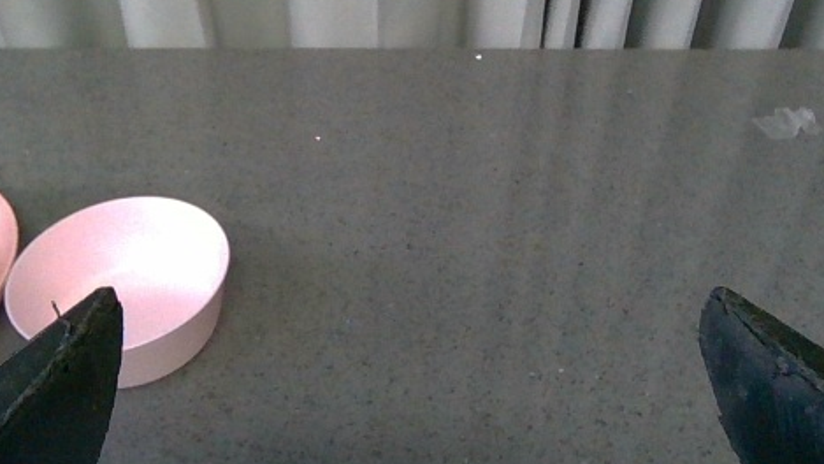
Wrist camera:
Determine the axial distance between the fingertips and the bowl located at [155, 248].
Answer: 10.9 inches
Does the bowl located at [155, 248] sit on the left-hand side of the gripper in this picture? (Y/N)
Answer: Y
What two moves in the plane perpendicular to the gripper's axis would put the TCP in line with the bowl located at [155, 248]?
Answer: 5.3 inches to the left and 8.1 inches down
